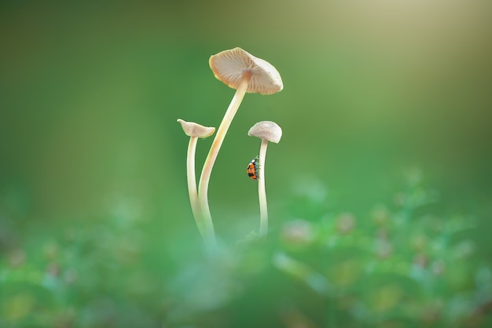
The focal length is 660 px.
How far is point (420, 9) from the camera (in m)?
0.15
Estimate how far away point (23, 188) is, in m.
0.15
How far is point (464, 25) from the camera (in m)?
0.15
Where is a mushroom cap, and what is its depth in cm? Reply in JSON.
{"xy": [242, 63], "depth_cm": 14.2}
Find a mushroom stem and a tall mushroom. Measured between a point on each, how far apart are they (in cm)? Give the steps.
Mushroom stem: pixel (215, 153), depth ≈ 14.4 cm
Tall mushroom: pixel (244, 82), depth ≈ 14.5 cm
Gap across the image ≈ 1.7 cm
Depth gap = 14.5 - 14.4 = 0.1 cm
Straight-line distance = sqrt(gap across the image^2 + depth gap^2) = sqrt(1.7^2 + 0.1^2) = 1.7 cm
